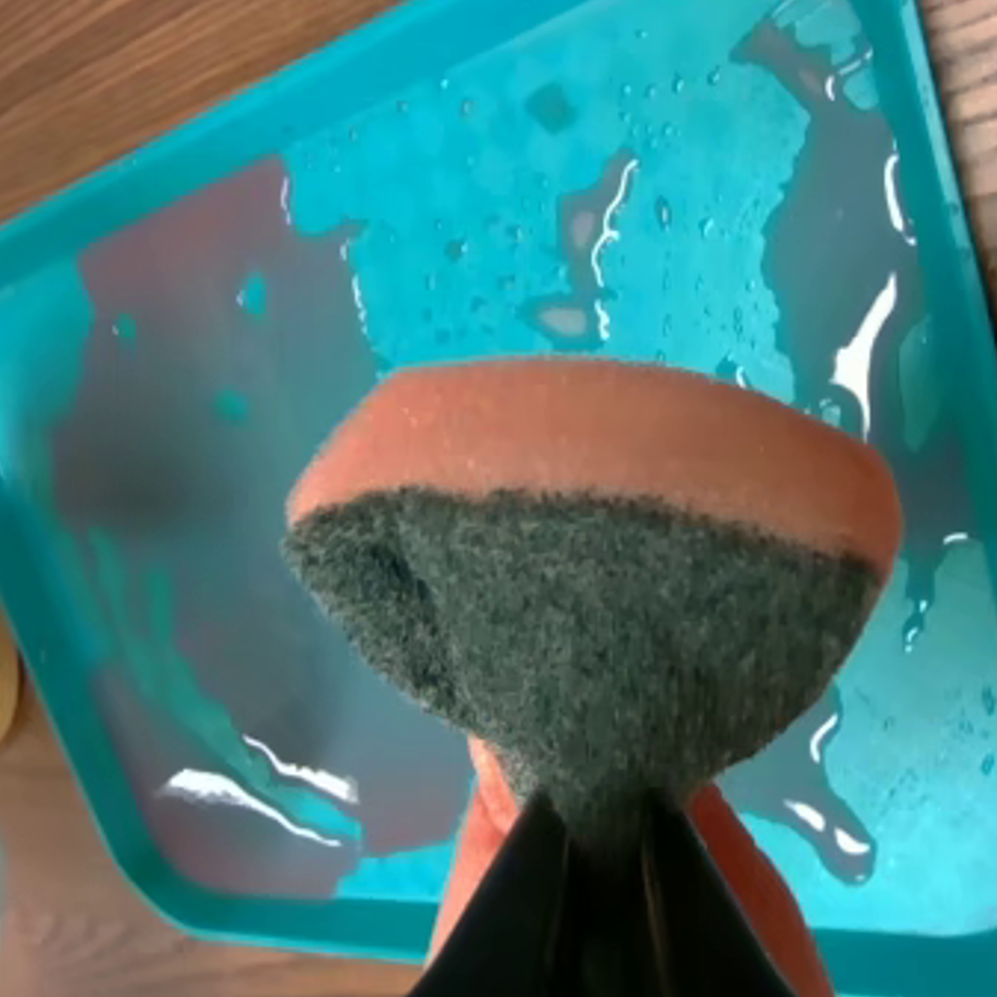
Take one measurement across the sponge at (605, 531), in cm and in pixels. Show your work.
Real size: about 4.1 cm
Edge pixels: (444, 716), (730, 389)
Size in the image = sqrt((730 - 444)^2 + (716 - 389)^2) = 434 px
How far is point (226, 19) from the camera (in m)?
0.295
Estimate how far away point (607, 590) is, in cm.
8.4
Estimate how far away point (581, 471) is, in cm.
8.3
